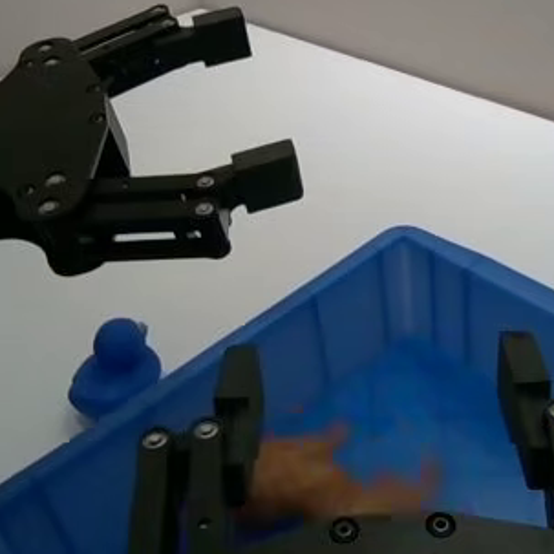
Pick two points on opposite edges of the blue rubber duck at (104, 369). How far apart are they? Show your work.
Real size: about 4.8 cm
Edges: (68, 393), (148, 341)
Size in pixels = sqrt((148 - 68)^2 + (393 - 341)^2) = 95 px
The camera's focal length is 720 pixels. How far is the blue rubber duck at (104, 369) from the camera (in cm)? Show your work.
Depth = focal length * real size / size in pixels = 720 * 4.8 / 95 = 36.4 cm
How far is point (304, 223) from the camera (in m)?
0.529
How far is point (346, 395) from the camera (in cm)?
38.0
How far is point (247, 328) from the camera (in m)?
0.332
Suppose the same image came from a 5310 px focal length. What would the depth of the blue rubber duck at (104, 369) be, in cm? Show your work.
Depth = focal length * real size / size in pixels = 5310 * 4.8 / 95 = 268.3 cm
